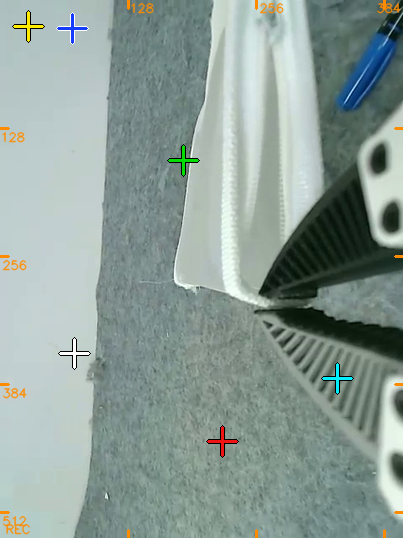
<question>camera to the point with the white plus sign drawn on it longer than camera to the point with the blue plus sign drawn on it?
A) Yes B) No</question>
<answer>A)</answer>
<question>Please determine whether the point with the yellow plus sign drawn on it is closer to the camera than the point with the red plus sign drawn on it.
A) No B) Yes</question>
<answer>A)</answer>
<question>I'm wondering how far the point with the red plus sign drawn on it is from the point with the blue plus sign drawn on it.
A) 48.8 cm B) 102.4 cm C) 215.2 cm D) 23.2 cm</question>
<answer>A)</answer>
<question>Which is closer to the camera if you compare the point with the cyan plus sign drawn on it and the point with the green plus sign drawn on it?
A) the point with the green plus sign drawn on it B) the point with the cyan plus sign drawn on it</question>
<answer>B)</answer>
